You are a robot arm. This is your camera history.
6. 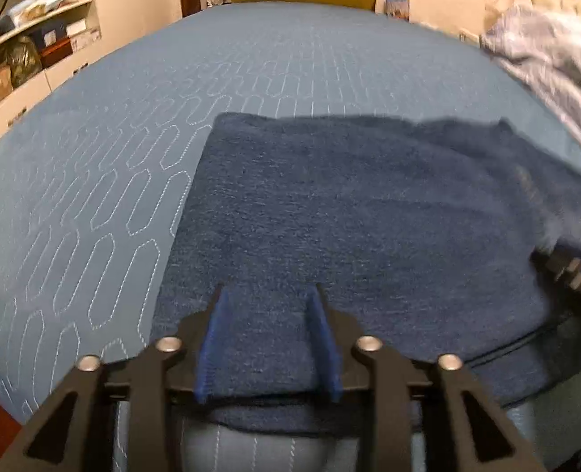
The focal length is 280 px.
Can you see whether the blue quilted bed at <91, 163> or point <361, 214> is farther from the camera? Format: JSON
{"value": "blue quilted bed at <91, 163>"}
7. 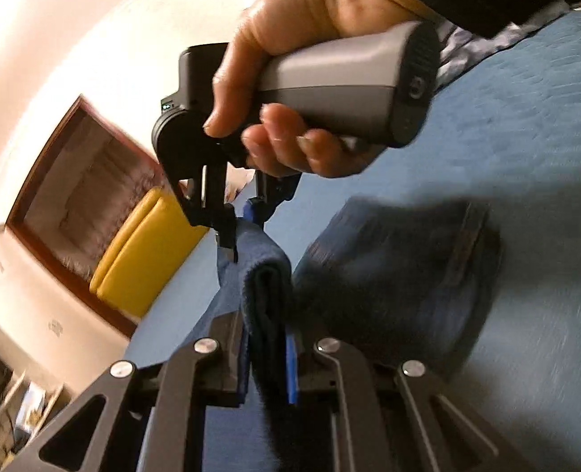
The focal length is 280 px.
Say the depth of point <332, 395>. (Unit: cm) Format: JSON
{"value_cm": 6.9}
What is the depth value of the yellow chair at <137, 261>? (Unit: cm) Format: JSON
{"value_cm": 155.0}
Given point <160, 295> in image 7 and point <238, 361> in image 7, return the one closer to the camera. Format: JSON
{"value": "point <238, 361> in image 7"}
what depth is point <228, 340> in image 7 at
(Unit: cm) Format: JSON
{"value_cm": 8.9}
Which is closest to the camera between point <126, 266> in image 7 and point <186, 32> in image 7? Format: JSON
{"value": "point <126, 266> in image 7"}
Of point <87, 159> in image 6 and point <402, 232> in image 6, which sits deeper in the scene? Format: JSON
{"value": "point <87, 159> in image 6"}
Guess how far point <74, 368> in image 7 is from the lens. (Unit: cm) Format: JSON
{"value_cm": 155.5}
